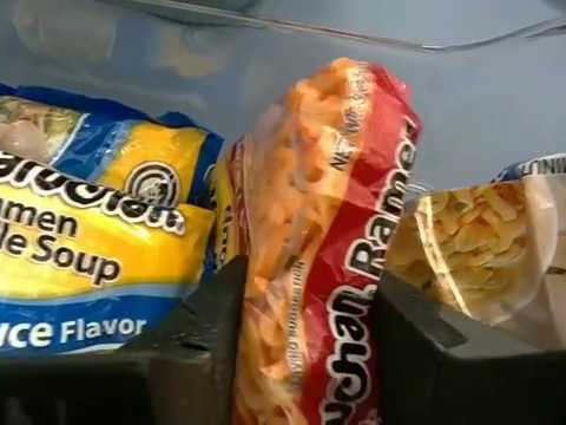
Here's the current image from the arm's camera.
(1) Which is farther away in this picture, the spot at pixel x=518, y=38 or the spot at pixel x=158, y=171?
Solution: The spot at pixel x=518, y=38 sits farther back.
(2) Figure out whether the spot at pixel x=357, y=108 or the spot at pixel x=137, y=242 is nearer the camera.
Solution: Closer: the spot at pixel x=357, y=108
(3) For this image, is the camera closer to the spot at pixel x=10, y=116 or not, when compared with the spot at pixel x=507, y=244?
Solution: No.
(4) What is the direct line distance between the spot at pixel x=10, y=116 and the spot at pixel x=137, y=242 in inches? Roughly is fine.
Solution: Best guess: 3 in.
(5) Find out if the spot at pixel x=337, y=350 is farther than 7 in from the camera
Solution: No.
